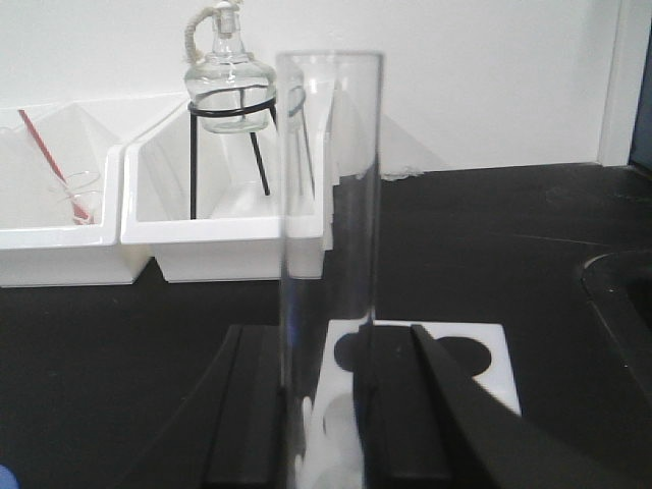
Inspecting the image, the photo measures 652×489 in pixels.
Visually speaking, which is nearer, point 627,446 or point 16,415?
point 627,446

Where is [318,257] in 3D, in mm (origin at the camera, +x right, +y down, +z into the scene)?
(-2, 5, 92)

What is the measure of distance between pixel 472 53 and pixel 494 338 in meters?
0.311

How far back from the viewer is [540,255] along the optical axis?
407 millimetres

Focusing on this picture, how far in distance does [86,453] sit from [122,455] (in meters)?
0.022

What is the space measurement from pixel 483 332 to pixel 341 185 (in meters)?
0.273

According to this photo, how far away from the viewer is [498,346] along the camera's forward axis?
0.322 m

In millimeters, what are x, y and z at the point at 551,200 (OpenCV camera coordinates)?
(212, -28, 484)

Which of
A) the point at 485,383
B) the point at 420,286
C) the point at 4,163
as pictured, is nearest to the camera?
the point at 485,383

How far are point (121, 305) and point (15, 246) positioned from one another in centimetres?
9.1

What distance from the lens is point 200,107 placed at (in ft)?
1.367

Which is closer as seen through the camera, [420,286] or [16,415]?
[16,415]

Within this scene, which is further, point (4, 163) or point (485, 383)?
point (4, 163)

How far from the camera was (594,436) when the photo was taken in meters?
0.262

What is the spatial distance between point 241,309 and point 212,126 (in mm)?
153

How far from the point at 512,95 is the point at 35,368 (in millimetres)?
491

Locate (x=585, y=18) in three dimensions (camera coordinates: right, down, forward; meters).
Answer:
(0.244, -0.200, 0.486)

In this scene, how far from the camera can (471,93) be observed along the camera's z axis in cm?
53.2

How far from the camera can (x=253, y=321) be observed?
0.372 metres

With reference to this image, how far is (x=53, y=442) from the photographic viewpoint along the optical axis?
0.294 m

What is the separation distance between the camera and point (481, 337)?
32.9cm

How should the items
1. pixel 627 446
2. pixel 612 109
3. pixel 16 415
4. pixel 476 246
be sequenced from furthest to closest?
1. pixel 612 109
2. pixel 476 246
3. pixel 16 415
4. pixel 627 446

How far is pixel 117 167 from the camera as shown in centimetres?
39.5
